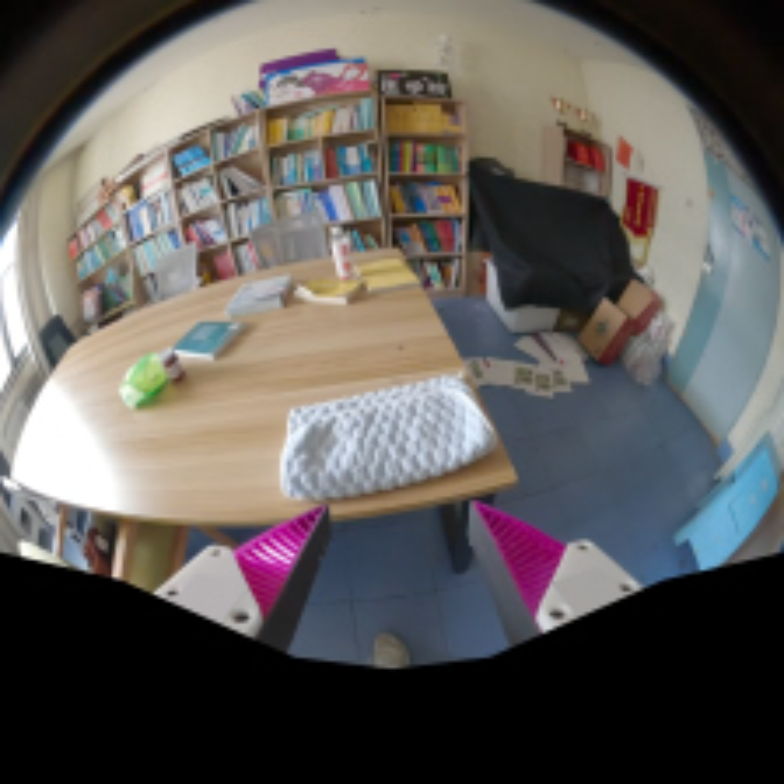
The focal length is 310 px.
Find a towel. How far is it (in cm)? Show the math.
Position in the image: (386, 435)
Edge pixels: (283, 462), (484, 417)
Apparent size = sqrt((484 - 283)^2 + (462 - 417)^2) = 206 px
Real size: about 32.9 cm
Depth = focal length * real size / apparent size = 310 * 32.9 / 206 = 49.5 cm
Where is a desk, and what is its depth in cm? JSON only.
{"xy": [211, 421], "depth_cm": 59.4}
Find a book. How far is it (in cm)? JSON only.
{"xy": [215, 341], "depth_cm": 81.0}
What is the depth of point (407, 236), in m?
2.168
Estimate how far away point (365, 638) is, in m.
0.789
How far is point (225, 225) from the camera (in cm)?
185.7
